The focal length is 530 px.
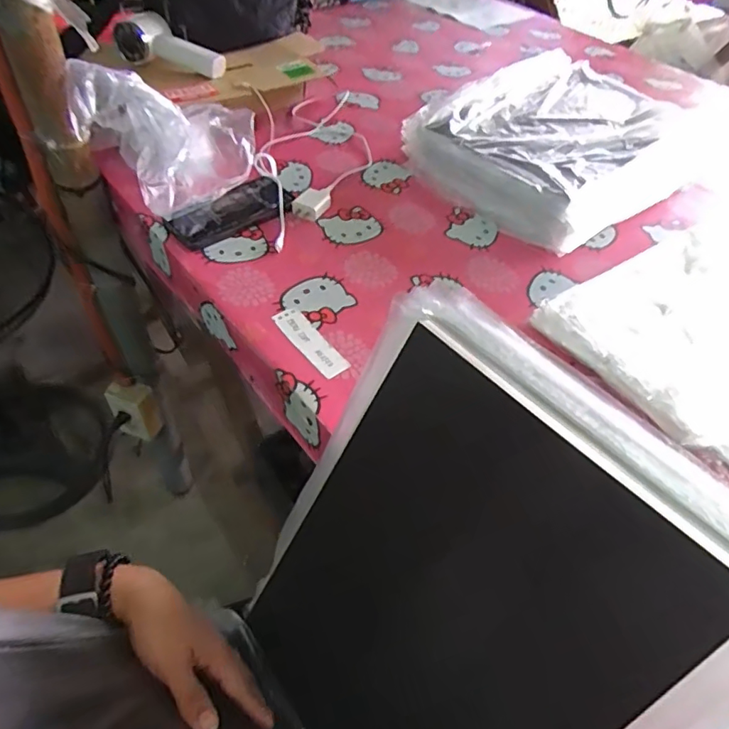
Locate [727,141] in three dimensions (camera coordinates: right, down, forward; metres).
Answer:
(0.558, -0.342, 0.817)

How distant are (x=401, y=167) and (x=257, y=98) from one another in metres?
0.241

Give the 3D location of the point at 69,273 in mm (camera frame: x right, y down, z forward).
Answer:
(-745, -229, 1343)

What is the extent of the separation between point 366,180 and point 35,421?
44.00 inches

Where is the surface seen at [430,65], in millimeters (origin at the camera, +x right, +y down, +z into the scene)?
(138, -623, 1106)

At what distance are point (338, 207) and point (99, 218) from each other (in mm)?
345

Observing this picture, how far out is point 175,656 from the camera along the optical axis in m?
0.384

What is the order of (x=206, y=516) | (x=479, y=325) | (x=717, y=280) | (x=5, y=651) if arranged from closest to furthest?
(x=5, y=651) < (x=479, y=325) < (x=717, y=280) < (x=206, y=516)

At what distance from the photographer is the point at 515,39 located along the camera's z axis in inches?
48.59

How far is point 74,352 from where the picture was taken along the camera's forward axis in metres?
1.523

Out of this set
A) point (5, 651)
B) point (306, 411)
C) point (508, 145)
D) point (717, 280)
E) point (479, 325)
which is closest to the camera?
point (5, 651)

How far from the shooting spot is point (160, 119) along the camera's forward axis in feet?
2.328

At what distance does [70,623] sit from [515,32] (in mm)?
1442

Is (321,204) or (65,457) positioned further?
(65,457)

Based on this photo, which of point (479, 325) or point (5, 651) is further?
point (479, 325)

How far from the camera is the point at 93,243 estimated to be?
796mm

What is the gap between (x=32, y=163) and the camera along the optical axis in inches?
28.69

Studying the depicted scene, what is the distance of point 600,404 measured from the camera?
0.353 meters

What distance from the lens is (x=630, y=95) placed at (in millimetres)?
849

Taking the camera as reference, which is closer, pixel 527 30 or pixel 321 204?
pixel 321 204

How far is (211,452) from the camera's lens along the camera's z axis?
4.772ft

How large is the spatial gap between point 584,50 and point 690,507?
1.300 metres

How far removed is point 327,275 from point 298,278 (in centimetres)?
3.5
